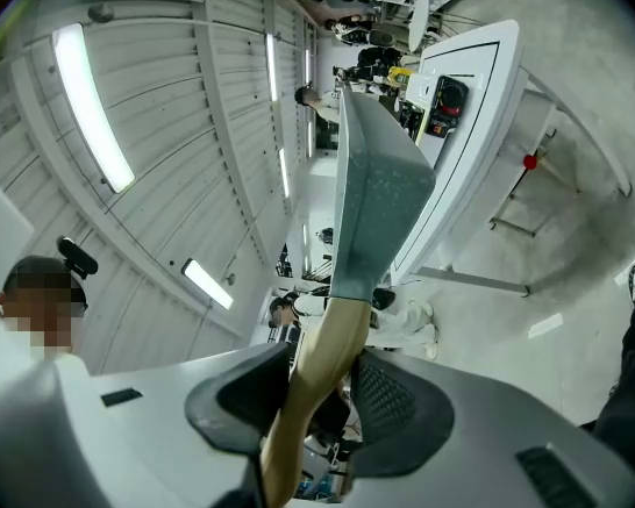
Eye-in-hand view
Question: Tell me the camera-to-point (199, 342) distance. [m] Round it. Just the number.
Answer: 2.3

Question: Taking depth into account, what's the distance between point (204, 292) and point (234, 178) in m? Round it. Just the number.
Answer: 1.9

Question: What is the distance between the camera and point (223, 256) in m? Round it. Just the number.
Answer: 2.9

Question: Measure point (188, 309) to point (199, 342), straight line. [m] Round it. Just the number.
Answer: 0.7

